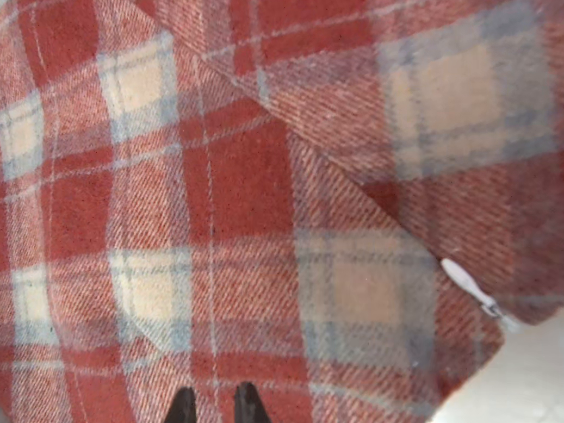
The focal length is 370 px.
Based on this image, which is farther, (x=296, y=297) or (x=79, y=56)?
(x=79, y=56)

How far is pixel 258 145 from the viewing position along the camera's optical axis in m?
0.15

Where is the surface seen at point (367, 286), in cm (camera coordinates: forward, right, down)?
(13.7, 2.8, 2.4)

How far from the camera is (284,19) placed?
144mm

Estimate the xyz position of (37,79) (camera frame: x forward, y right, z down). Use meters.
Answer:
(0.178, -0.135, -0.068)

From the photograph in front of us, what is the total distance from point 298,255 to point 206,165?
0.05 m

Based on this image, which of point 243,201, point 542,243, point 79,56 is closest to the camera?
point 542,243

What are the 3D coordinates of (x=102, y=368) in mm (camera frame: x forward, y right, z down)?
(167, -88, 71)

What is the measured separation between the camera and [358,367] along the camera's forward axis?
0.14 meters

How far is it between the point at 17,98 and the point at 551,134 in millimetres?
242

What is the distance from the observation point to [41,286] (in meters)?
0.18

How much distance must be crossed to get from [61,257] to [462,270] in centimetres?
17.5

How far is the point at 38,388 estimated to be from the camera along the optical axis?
18.8cm

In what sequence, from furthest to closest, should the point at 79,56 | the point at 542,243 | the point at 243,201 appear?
the point at 79,56 > the point at 243,201 > the point at 542,243

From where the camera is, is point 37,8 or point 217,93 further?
point 37,8

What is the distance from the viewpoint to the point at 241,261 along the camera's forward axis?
0.15 meters

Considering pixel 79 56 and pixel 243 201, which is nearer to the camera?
pixel 243 201

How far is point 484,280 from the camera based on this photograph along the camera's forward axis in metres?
0.13

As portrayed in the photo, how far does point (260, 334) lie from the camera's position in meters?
0.15

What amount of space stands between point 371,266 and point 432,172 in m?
0.04

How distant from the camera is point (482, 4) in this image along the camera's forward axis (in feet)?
0.42

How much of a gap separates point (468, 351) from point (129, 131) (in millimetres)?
155

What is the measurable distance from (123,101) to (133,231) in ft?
0.19
